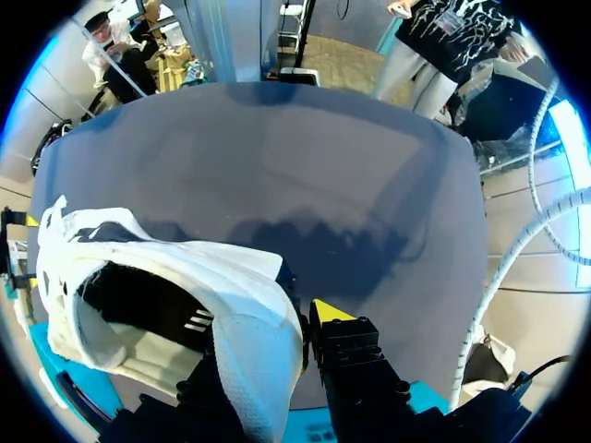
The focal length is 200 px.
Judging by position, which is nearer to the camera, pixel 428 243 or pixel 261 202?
pixel 261 202

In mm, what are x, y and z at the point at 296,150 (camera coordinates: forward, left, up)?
(303, -5, 122)

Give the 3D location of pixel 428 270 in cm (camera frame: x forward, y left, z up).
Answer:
(30.7, -26.0, -8.7)

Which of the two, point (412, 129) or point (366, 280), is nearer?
point (366, 280)

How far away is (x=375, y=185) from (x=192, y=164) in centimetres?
31.1

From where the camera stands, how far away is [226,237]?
0.275m

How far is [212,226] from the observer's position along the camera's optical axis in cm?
27.5

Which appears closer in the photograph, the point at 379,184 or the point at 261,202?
the point at 261,202

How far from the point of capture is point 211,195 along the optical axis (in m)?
0.279

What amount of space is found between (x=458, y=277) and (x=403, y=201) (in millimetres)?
240

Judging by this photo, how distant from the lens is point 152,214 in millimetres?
264

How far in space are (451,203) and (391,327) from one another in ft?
0.972

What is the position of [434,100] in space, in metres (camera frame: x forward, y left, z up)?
(0.618, -0.688, 0.617)

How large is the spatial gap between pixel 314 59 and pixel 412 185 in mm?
1660

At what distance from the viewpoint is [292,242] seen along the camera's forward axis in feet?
0.936

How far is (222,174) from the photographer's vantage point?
28.5 cm

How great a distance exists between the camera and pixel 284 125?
30.6 centimetres

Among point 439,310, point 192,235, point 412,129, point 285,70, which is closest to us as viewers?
point 192,235

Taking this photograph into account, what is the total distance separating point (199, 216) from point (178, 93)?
28.9cm

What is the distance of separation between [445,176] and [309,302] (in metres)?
0.401

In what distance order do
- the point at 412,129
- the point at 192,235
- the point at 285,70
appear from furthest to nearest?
the point at 285,70 → the point at 412,129 → the point at 192,235

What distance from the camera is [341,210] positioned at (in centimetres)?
29.9

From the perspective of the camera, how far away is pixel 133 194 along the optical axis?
0.262 meters
